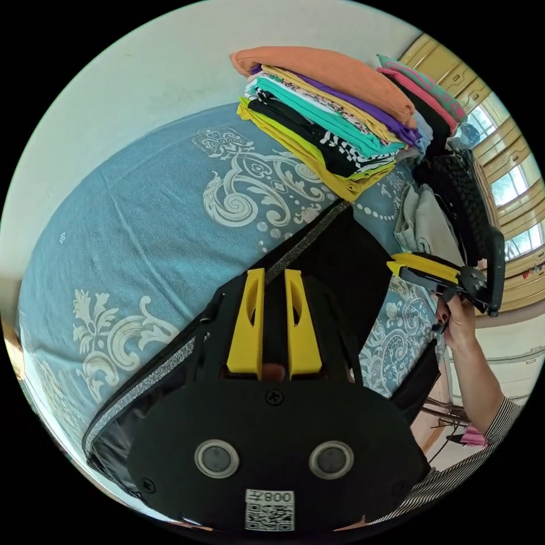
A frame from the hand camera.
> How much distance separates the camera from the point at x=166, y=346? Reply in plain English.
16.6 centimetres or so.
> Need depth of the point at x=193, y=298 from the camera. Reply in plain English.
Roughly 19.1 centimetres.
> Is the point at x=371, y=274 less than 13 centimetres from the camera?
No.
